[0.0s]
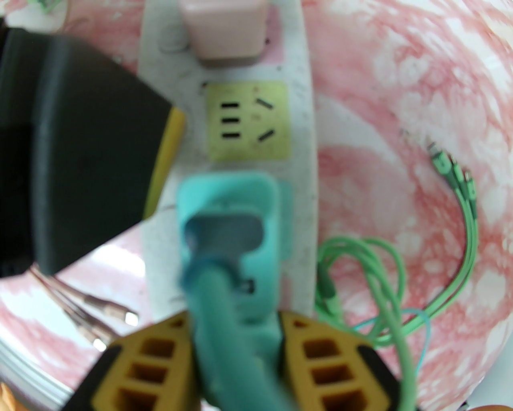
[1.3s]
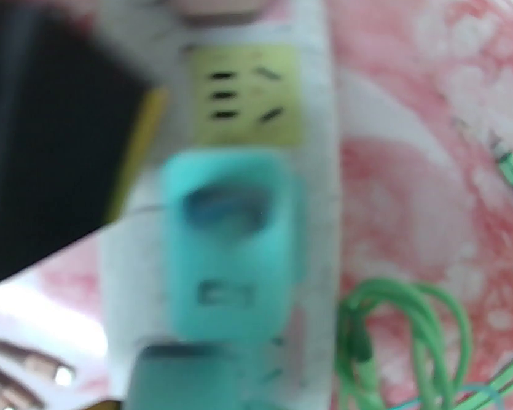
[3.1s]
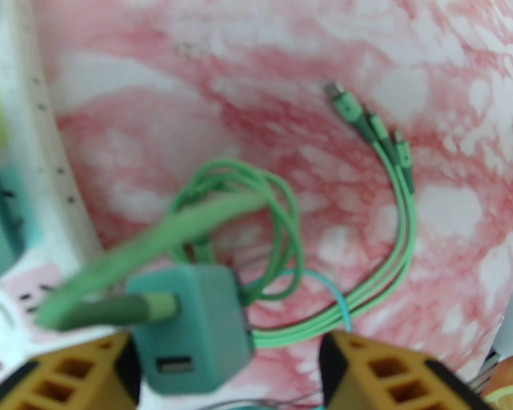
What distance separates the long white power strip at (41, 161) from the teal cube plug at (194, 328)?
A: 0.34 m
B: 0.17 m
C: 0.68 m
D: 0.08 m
D
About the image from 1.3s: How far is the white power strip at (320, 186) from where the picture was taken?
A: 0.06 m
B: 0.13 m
B
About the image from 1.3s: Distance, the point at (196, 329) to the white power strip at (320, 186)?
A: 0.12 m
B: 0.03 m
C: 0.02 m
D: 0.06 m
D
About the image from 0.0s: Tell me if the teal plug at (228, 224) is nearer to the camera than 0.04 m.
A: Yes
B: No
B
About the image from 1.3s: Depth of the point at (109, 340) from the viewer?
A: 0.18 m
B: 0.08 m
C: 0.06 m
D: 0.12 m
D
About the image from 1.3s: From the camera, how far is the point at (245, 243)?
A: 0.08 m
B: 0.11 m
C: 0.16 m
A
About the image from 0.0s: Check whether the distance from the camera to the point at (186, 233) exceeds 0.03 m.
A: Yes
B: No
A
